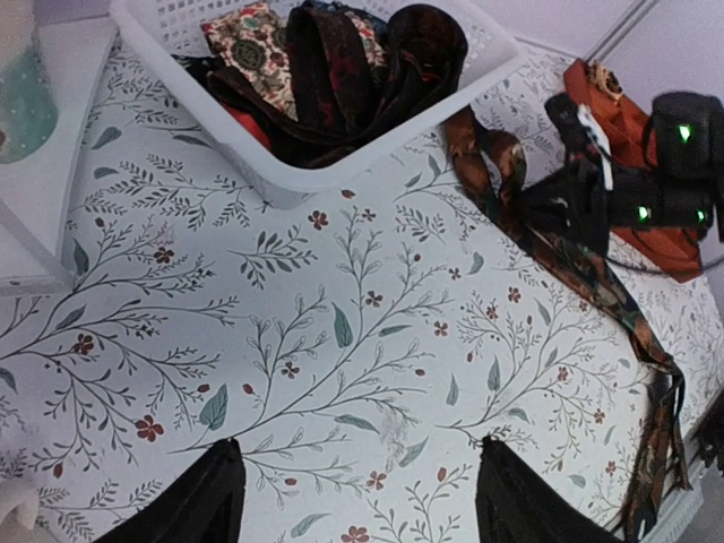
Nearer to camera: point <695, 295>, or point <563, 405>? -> point <563, 405>
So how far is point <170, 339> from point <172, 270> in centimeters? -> 5.2
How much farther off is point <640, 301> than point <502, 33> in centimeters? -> 6.7
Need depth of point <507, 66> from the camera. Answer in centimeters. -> 32.4
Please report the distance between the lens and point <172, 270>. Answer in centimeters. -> 26.3
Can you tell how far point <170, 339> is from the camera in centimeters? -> 24.5
